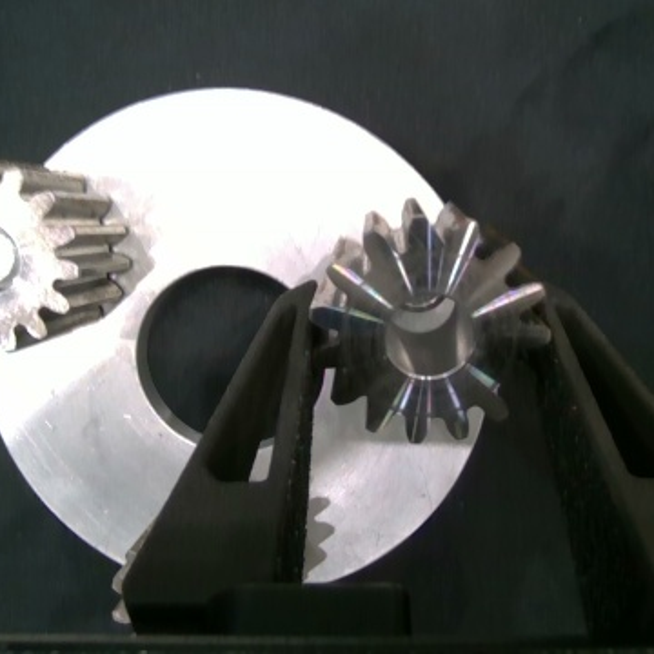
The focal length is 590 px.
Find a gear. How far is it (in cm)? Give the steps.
Position in the image: (11, 260)
Edges: (6, 349), (15, 164)
Size in the image = √((15 − 6)² + (349 − 164)²) = 185 px
Real size ≈ 4.0 cm
Distance from the camera = focal length × real size / size in the image = 590 × 4.0 / 185 = 12.8 cm
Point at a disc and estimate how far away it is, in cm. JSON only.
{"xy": [244, 178], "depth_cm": 14.8}
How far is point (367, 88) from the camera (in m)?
0.150
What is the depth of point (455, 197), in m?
0.153
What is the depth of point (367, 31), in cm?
14.7
